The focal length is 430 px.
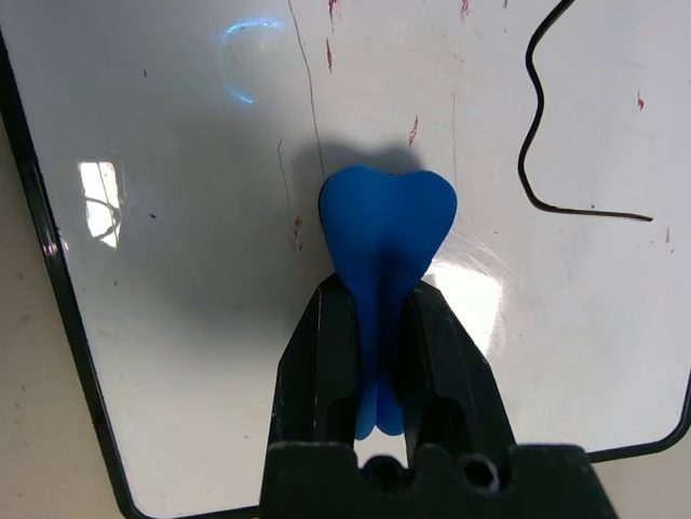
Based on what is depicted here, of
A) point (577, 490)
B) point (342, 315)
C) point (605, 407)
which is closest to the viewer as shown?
point (577, 490)

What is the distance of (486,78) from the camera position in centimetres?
11.8

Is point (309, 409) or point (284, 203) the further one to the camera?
point (284, 203)

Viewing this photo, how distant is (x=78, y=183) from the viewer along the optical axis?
0.109 meters

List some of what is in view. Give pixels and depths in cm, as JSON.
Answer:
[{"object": "blue eraser", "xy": [384, 231], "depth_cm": 10.9}]

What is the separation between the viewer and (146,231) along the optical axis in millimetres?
116

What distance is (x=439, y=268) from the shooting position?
0.439 ft

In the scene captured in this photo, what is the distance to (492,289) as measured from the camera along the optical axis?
13.9 cm

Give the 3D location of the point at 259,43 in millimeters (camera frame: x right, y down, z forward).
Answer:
(-20, -54, 106)

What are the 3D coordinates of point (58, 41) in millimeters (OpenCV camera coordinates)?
(-66, -51, 99)

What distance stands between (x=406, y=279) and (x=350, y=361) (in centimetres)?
3.3

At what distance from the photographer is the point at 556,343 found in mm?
149

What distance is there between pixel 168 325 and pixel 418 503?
91 millimetres

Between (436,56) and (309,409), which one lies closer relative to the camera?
(309,409)

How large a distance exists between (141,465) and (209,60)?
0.126 m

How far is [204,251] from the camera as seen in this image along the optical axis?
4.73 inches

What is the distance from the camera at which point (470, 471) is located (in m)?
0.065

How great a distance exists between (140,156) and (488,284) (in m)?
0.110
